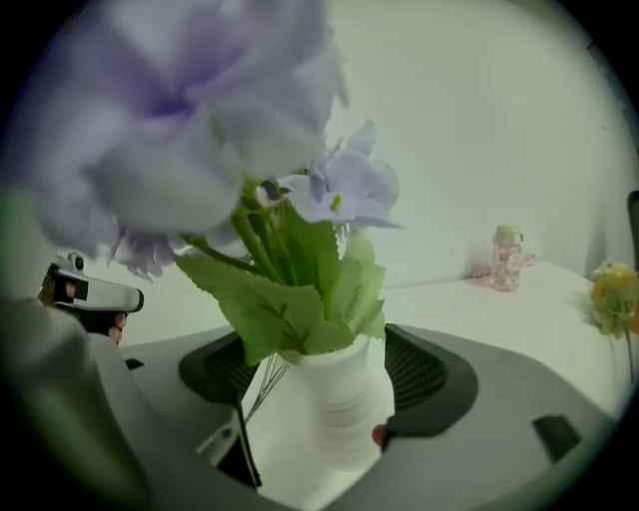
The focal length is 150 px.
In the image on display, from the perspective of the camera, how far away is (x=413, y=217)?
0.44 metres

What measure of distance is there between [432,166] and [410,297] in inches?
16.77

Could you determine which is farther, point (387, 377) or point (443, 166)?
point (443, 166)

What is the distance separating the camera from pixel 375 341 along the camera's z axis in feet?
0.95

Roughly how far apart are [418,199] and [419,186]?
42 mm

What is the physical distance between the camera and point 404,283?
0.50m

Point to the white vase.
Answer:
(333, 398)

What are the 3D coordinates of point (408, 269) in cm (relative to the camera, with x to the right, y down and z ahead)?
(30.6, 6.2, 48.1)

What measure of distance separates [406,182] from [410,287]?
35.7 centimetres

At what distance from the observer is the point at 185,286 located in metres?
0.36

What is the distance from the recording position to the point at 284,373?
25.0cm

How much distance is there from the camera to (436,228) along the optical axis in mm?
418

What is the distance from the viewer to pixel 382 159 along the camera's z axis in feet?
1.42

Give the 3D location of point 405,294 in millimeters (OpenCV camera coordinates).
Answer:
(275, 138, 443)

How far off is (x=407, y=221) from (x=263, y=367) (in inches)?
22.53

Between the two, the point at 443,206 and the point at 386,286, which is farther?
the point at 386,286

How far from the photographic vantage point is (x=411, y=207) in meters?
0.44

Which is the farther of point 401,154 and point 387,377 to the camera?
point 401,154
